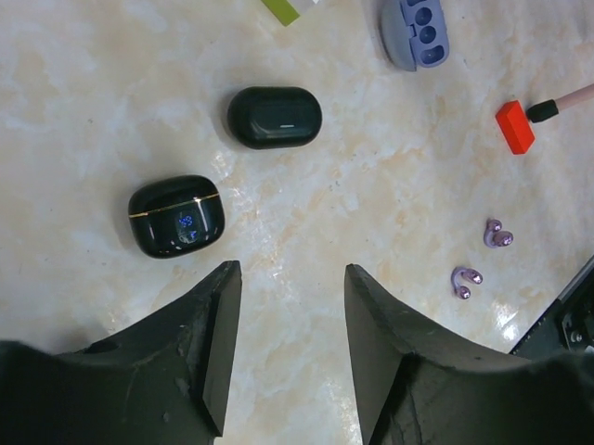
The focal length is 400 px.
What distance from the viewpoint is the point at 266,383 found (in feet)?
0.93

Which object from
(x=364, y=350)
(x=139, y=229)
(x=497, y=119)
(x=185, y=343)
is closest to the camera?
(x=185, y=343)

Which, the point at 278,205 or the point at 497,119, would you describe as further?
the point at 497,119

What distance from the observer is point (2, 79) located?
7.78 inches

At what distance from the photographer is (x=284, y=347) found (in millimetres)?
290

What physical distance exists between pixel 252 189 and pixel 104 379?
23.1cm

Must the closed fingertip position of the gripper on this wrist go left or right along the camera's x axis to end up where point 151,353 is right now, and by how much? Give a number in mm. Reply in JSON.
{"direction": "left", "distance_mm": 21}

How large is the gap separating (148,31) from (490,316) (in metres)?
0.40

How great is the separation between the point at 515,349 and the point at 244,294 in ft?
1.12

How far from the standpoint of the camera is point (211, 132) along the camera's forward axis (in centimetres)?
25.6

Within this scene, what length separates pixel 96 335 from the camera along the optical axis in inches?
8.86

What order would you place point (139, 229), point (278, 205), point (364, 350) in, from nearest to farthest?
point (364, 350)
point (139, 229)
point (278, 205)

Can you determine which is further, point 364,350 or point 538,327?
point 538,327

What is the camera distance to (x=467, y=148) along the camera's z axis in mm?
388

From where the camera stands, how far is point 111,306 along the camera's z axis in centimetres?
22.9

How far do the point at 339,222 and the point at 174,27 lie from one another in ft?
0.57

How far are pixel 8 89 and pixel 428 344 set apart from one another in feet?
0.75

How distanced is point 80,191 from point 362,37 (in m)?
0.24

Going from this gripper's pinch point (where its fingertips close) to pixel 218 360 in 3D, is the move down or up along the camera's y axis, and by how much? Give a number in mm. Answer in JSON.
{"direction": "down", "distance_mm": 18}

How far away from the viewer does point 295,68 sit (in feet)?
0.94

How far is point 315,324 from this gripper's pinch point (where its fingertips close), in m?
0.17

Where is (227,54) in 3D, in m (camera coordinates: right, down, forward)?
(-0.045, -0.110, 0.260)

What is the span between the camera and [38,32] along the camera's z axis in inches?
8.07

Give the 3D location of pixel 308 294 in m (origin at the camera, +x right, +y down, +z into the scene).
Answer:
(0.008, 0.054, 0.300)

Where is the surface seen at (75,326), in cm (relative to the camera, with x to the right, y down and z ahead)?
(-12.3, 5.8, 21.9)

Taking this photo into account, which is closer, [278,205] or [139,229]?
[139,229]

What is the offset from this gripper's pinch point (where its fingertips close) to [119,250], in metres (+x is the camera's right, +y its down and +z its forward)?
(-0.100, -0.003, 0.080)
